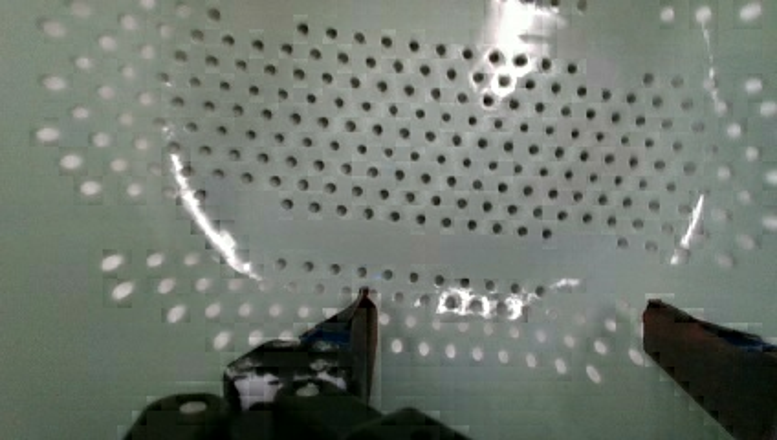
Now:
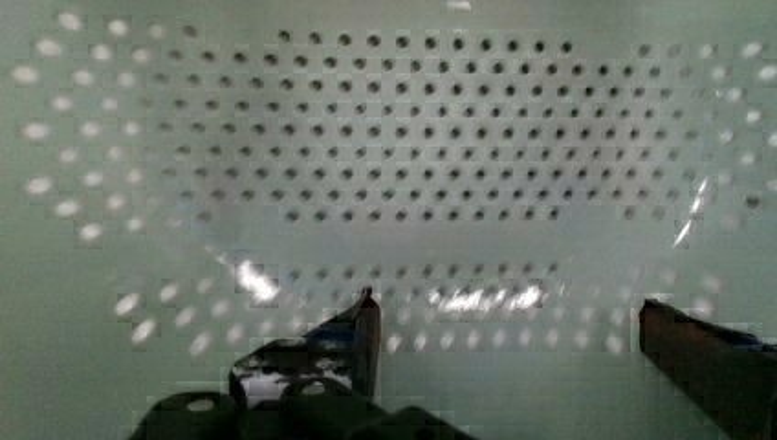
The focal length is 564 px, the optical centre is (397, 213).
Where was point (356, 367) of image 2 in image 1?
on the gripper
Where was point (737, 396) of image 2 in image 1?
on the gripper
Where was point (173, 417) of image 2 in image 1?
on the gripper
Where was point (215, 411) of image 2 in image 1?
on the gripper
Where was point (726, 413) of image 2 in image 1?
on the gripper
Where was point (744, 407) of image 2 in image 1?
on the gripper
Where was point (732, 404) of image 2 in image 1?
on the gripper
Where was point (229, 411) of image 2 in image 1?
on the gripper
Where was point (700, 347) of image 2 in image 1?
on the gripper
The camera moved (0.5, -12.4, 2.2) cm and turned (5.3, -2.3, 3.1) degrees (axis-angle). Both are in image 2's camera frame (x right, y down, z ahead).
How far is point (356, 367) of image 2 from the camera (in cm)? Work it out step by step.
Match in image 1: it moves with the camera, so can't triangulate
Depth by eye ≈ 11.6 cm
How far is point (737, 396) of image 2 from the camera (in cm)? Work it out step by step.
Match in image 1: it moves with the camera, so can't triangulate
Depth by eye ≈ 12.5 cm
